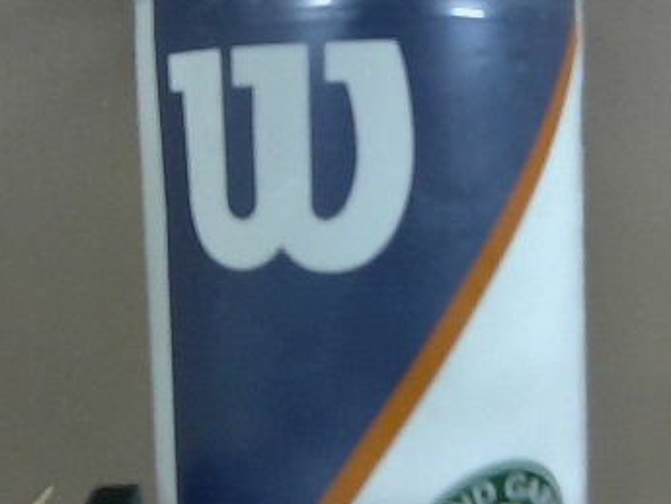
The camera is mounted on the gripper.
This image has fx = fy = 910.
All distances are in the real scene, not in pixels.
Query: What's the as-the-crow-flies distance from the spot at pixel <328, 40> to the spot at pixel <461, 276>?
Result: roughly 1.4 inches
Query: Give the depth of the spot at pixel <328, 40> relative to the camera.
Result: roughly 4.6 inches
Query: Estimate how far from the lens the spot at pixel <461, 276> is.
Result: roughly 4.9 inches
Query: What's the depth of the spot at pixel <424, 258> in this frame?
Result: roughly 4.8 inches
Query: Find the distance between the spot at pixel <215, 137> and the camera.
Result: roughly 4.9 inches
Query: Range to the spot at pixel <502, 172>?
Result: roughly 4.9 inches
